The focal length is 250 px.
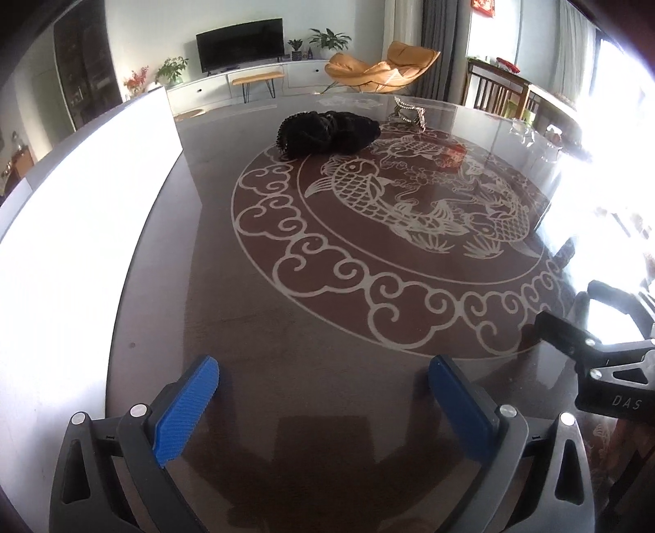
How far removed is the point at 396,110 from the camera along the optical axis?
0.930 ft

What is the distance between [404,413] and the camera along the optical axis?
0.099 metres

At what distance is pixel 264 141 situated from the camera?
25.3cm

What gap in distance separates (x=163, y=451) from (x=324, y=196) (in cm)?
18.4

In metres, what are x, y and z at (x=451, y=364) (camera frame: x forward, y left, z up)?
(0.093, -0.055, -0.034)

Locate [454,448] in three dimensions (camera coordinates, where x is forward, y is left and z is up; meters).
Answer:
(0.087, -0.062, -0.076)

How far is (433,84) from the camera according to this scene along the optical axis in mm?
1723

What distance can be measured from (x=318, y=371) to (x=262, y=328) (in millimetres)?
36

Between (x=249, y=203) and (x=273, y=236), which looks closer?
(x=273, y=236)

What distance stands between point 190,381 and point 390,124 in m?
0.359

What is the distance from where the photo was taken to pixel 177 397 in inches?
2.84

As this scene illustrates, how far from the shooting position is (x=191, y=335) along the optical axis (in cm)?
12.2

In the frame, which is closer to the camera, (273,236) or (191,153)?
(273,236)

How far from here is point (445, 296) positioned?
133 millimetres

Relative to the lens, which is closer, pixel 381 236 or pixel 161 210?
pixel 381 236

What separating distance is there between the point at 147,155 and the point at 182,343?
19.3cm

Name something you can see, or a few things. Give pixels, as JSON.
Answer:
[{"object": "round glass table", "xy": [286, 369]}, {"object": "white storage box wall", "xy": [82, 226]}]

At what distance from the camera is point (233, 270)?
146 mm
